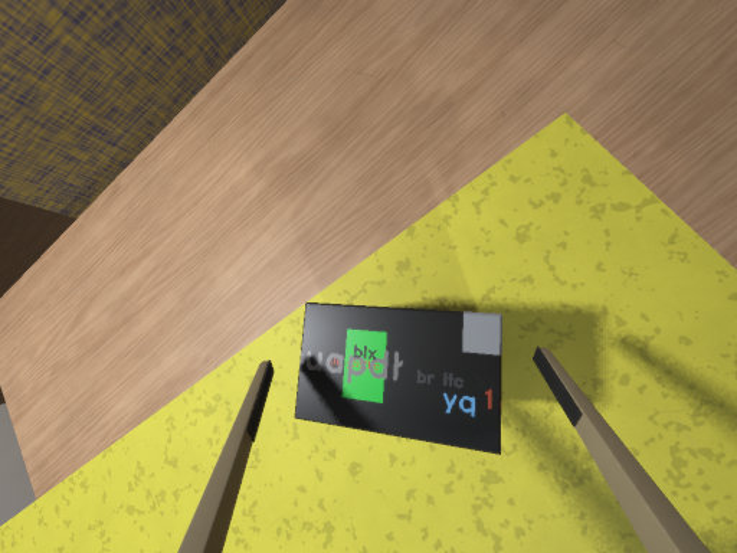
What's the camera depth reading for point (124, 95)?
A: 632 mm B: 950 mm C: 420 mm
C
Tell me how far into the scene the box at (403, 373) sits, measured from the camera.
A: 59 mm B: 105 mm
B
Now determine: point (367, 143) or point (235, 128), which is farther from the camera?
A: point (235, 128) B: point (367, 143)
A
